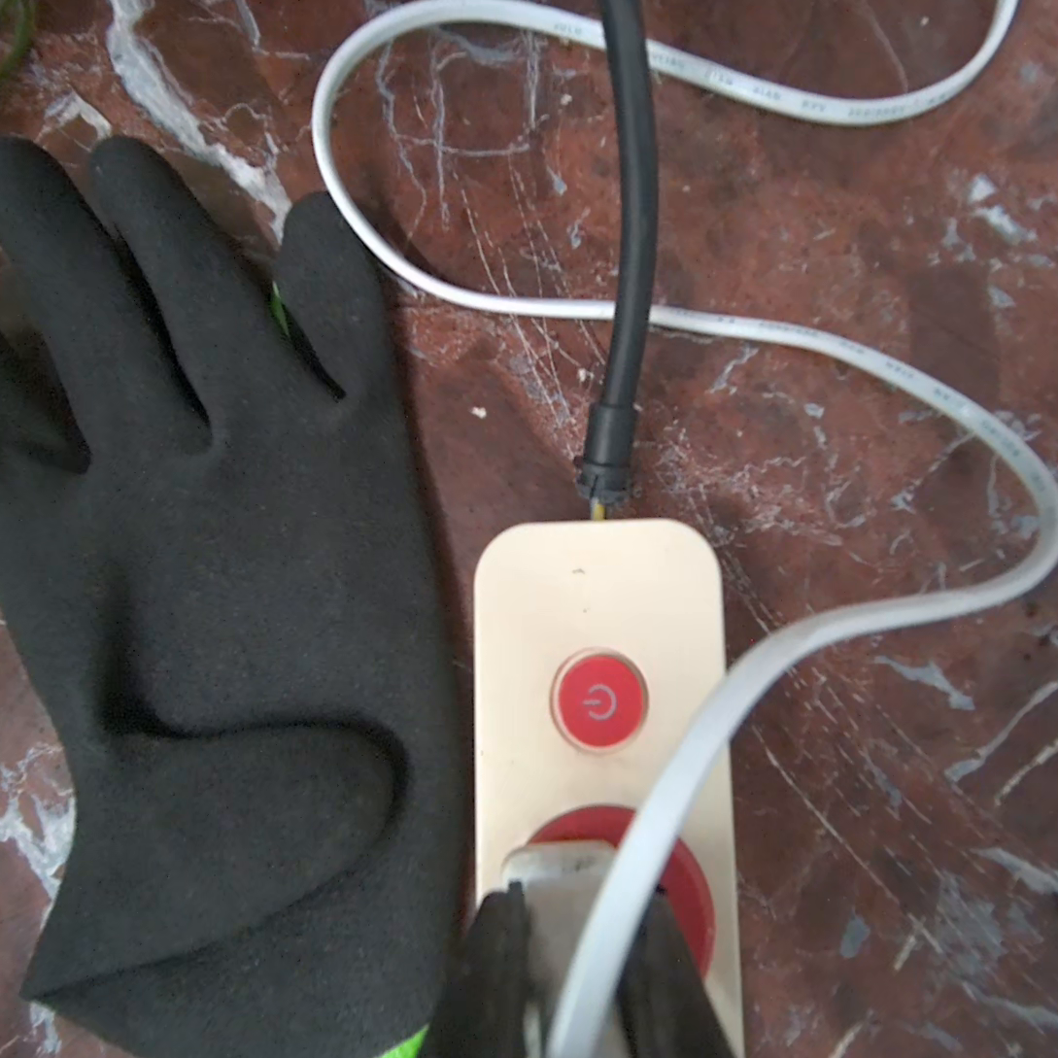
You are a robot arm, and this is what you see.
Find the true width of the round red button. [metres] The estimated width of the round red button is 0.016 m.
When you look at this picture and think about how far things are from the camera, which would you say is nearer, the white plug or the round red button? Depth-wise, of the white plug and the round red button, the nearer is the white plug.
